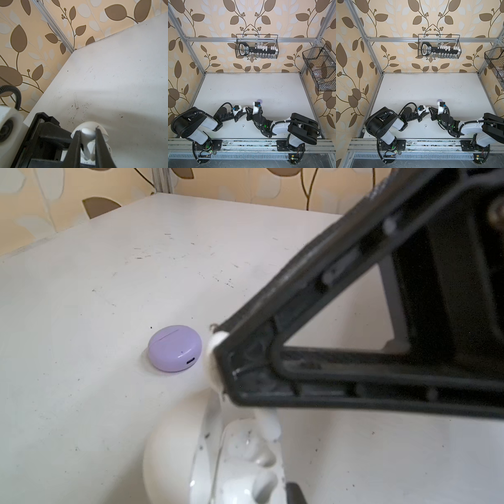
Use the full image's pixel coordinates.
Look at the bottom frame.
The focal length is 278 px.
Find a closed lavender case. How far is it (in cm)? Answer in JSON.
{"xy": [175, 349], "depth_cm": 24.9}
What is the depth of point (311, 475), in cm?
18.3
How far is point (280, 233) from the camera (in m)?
0.499
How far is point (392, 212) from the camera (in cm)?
6.1
